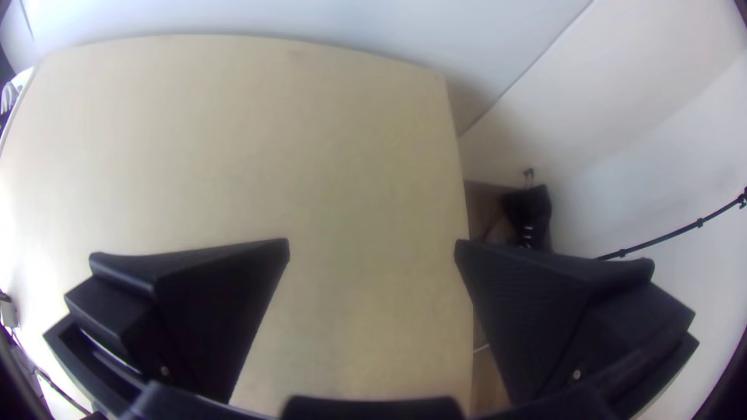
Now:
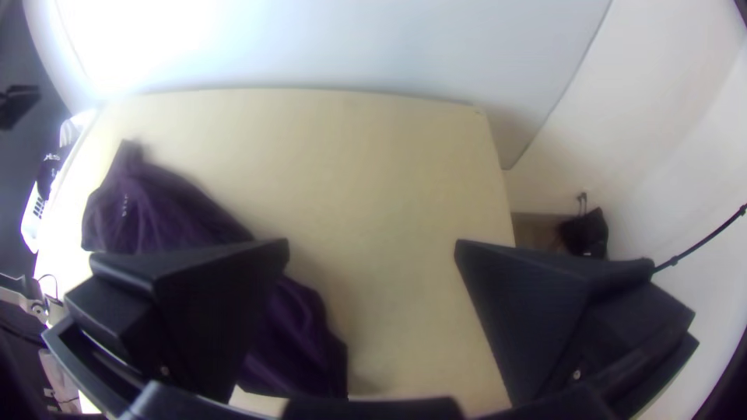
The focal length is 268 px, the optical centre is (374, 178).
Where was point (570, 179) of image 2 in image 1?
[519, 154]
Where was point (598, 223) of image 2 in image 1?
[543, 200]
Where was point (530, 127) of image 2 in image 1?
[486, 97]
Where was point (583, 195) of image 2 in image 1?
[530, 171]
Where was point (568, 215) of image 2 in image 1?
[512, 188]
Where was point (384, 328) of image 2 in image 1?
[328, 313]
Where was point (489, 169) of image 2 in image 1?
[444, 139]
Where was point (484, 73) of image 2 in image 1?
[447, 37]
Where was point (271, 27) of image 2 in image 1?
out of view
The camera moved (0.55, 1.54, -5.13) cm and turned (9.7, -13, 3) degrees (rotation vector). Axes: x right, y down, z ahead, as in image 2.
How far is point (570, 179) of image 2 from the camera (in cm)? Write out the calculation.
Same point in image 1: (519, 154)
Lens distortion: too large to triangulate
Depth by eye ≈ 96.3 cm
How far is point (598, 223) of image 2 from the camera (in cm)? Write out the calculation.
Same point in image 1: (543, 200)
Lens distortion: too large to triangulate
Depth by eye ≈ 113.6 cm
